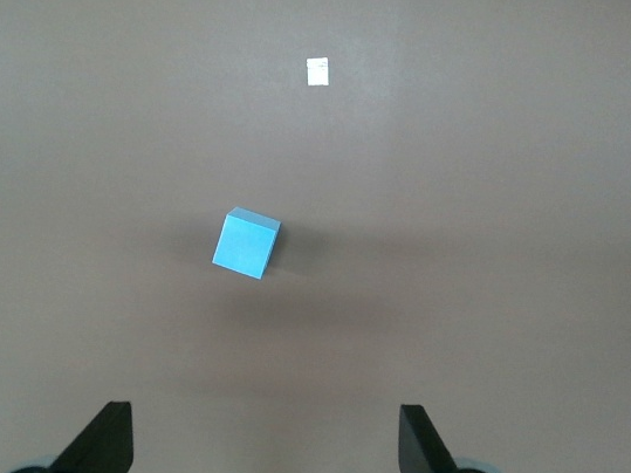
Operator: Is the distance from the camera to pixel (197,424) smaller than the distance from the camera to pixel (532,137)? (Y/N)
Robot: N.
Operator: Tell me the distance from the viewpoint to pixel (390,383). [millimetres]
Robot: About 611mm.
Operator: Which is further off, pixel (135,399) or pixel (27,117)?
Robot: That's pixel (135,399).
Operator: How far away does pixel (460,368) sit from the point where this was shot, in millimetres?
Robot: About 605mm from the camera.
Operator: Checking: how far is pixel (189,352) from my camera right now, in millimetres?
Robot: That's 605mm.
